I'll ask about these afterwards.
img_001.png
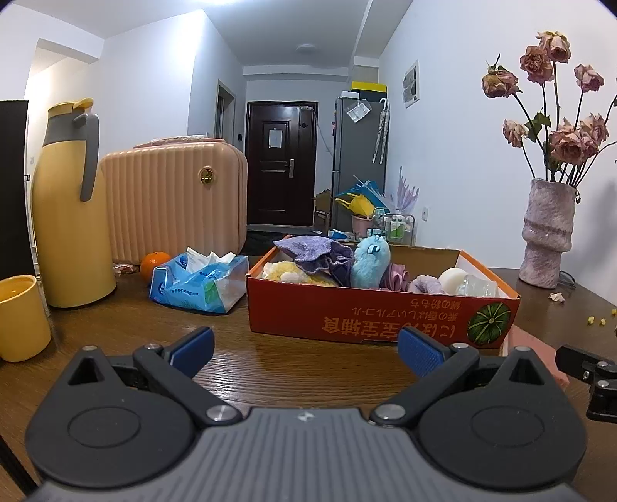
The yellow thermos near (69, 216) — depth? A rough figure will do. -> 12in
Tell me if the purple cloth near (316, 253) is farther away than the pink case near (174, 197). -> No
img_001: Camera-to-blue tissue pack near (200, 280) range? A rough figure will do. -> 14in
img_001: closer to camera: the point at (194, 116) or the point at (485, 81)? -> The point at (485, 81)
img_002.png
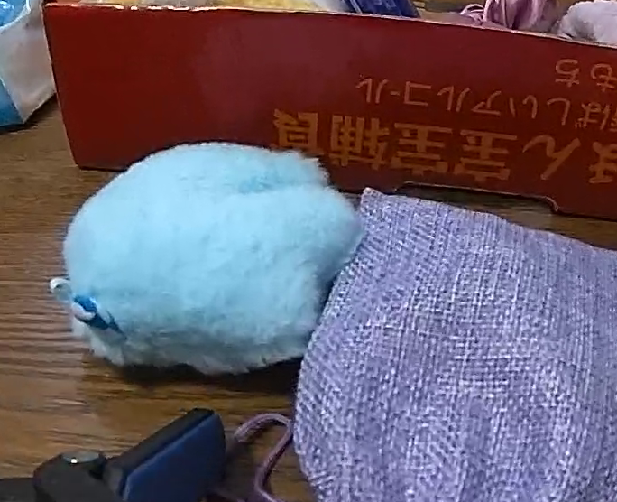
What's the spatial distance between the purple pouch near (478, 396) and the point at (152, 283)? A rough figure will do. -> 3in
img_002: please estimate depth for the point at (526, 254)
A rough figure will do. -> 6in
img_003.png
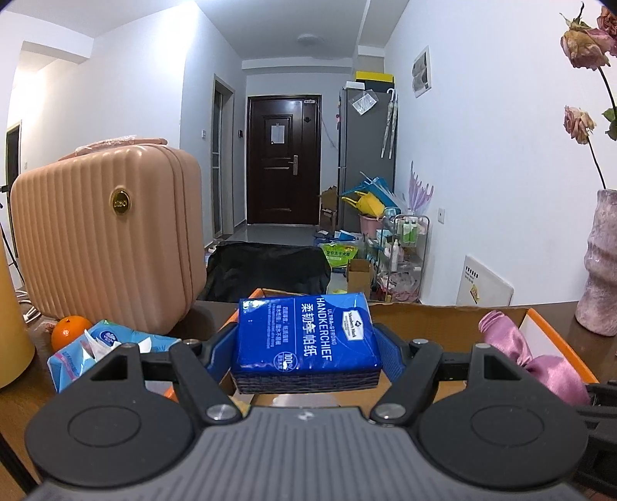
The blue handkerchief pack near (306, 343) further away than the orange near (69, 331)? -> No
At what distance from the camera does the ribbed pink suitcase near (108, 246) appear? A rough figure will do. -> 10in
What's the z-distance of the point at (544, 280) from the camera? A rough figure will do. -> 27in
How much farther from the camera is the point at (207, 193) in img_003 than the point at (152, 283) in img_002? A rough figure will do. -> 114in
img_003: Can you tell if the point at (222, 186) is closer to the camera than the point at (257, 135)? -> Yes
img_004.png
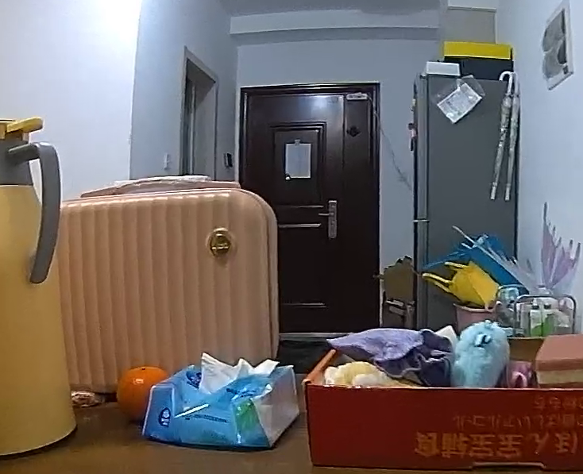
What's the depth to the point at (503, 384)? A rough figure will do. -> 19in
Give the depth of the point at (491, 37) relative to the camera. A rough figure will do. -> 143in
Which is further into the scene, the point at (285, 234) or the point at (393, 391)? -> The point at (285, 234)
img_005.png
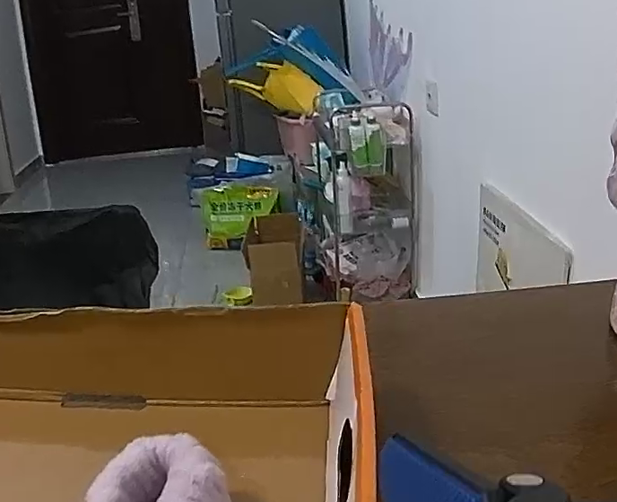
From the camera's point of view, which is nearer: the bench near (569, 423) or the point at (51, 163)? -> The bench near (569, 423)
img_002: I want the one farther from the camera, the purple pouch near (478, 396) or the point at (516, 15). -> The point at (516, 15)
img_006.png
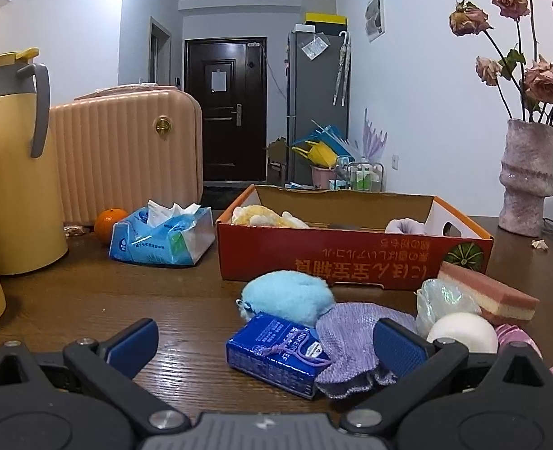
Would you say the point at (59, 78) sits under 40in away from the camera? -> No
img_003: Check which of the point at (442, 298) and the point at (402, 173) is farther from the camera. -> The point at (402, 173)
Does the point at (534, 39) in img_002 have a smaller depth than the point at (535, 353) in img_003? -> Yes
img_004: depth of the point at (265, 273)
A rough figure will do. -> 26in
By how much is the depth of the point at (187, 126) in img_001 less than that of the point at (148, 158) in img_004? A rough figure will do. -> 30in
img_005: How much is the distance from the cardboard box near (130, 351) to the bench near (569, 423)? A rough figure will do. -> 11in
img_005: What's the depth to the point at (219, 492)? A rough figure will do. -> 11in
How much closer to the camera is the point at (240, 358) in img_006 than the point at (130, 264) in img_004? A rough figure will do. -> 16in
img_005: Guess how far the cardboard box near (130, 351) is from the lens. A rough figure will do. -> 16in
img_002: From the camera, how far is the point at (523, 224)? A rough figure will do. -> 9in
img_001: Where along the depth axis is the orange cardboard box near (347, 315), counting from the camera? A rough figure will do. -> 12in
